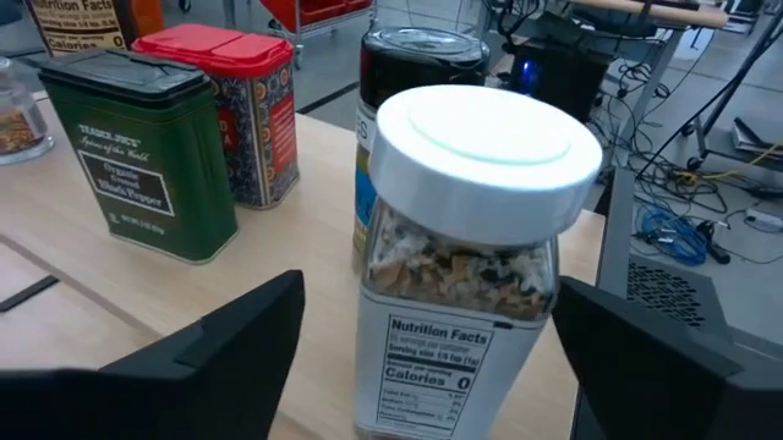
Suppose the arm on whichever side of the frame is closer handles the dark green tin at (x=131, y=99). Is that the left-side arm? yes
If you were aiming the camera, would you swing it left or right to put the dark green tin at (x=131, y=99) dead centre? left
